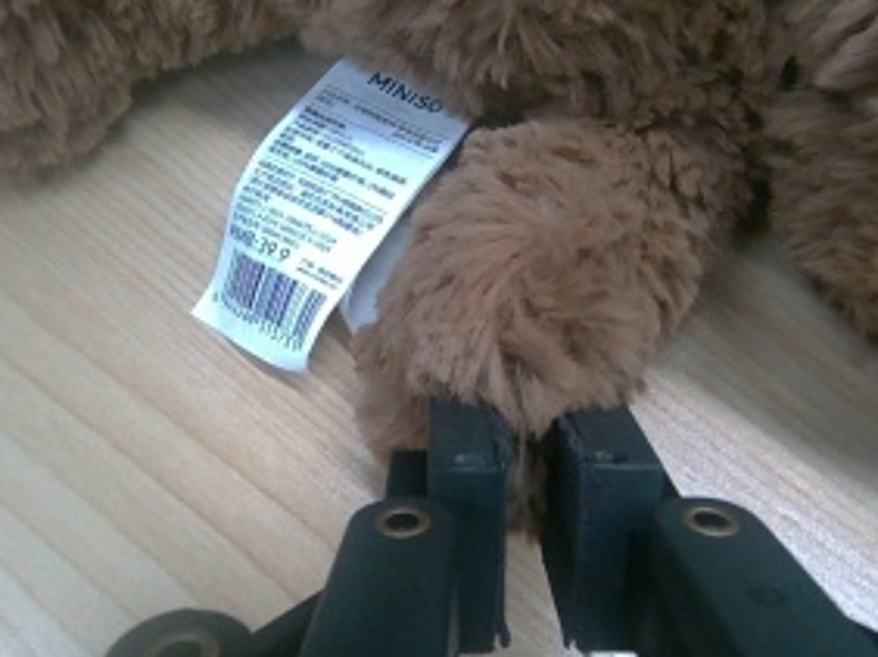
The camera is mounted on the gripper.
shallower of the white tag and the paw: the paw
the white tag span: 7.8 centimeters
